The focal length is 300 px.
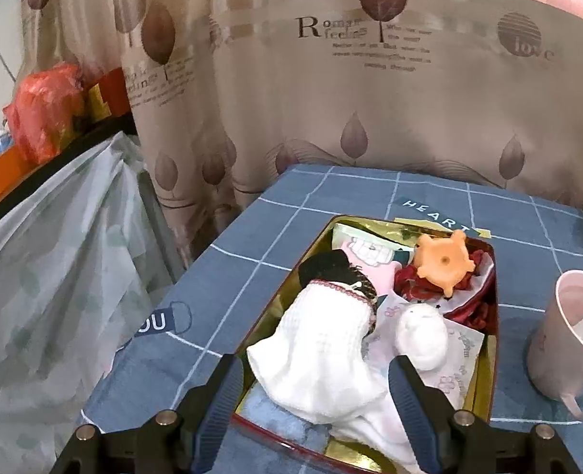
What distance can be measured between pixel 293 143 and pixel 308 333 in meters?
0.465

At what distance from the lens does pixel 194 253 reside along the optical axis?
0.706 metres

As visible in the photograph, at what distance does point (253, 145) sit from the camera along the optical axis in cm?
55.9

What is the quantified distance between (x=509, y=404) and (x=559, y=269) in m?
0.215

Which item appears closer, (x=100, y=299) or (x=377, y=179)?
(x=377, y=179)

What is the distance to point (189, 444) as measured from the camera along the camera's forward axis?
2.34 inches

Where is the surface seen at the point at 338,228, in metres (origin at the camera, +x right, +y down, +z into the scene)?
(0.051, -0.010, 0.318)

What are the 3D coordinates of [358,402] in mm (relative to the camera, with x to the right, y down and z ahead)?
(37, 92, 143)

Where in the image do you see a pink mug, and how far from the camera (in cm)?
(555, 352), 13.5 cm

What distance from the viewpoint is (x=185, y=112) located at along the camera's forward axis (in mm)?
551

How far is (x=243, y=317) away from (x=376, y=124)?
1.266ft

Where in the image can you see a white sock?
[320, 357]

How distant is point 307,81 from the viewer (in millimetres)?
472

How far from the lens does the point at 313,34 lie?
0.413 meters

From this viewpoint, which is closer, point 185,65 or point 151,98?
point 151,98

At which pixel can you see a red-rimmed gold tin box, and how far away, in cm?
[370,462], 14.8 cm

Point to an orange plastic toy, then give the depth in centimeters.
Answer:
(445, 261), 21.6 centimeters

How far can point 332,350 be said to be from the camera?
160 mm

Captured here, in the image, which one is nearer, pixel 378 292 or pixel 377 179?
pixel 378 292

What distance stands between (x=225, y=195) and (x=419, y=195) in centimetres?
46.8

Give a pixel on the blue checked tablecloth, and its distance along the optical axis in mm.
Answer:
[272,246], 367 mm

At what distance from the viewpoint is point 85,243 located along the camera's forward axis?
1.749ft
